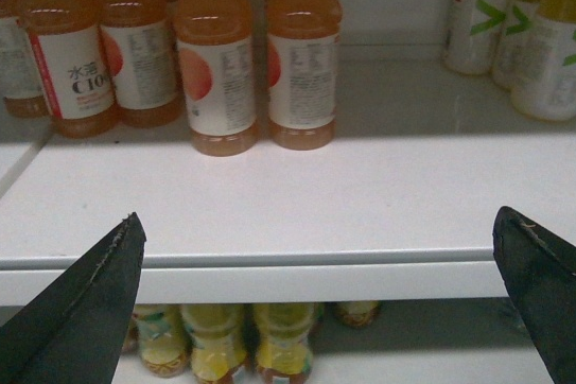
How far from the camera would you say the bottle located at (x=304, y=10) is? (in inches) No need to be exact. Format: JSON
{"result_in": 13}
